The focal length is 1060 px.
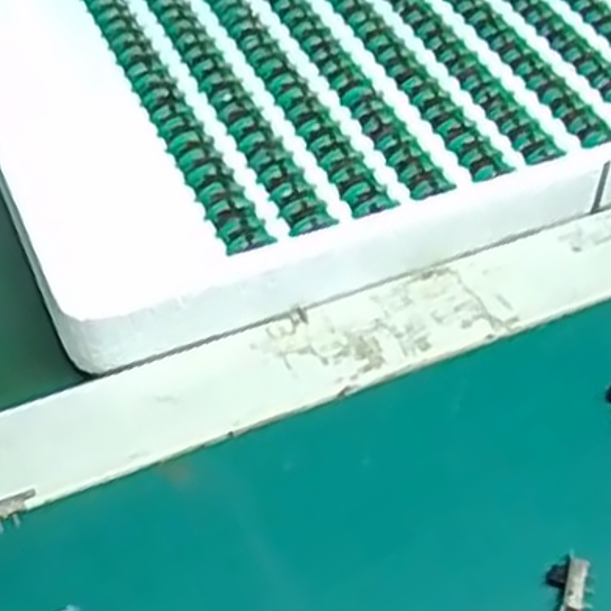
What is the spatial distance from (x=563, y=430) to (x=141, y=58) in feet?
0.76

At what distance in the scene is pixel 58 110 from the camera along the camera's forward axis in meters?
0.42

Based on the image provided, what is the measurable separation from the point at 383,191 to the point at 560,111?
3.56 inches

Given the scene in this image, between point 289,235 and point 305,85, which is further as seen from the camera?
point 305,85

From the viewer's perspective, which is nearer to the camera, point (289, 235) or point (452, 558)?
point (452, 558)

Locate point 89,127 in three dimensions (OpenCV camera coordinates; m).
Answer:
(-0.083, -0.069, 0.413)

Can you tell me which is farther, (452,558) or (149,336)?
(149,336)

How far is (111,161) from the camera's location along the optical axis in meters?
0.40

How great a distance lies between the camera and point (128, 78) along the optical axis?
0.44 meters

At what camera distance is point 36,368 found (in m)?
0.36

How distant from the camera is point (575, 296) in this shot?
1.265 feet

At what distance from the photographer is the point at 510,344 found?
1.220ft

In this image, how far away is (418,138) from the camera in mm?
418

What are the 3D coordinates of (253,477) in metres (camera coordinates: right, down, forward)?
(-0.016, 0.053, 0.329)

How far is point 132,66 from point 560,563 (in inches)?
10.41

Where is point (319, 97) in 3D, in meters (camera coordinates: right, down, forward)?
(0.006, -0.084, 0.432)

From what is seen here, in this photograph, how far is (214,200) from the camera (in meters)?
0.39

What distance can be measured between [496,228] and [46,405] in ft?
0.58

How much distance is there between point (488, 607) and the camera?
0.30 m

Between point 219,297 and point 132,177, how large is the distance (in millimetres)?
71

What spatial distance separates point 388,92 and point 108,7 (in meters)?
0.13

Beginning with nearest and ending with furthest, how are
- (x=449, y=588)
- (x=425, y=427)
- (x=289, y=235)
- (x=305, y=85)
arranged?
(x=449, y=588)
(x=425, y=427)
(x=289, y=235)
(x=305, y=85)

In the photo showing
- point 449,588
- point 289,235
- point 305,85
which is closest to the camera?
point 449,588
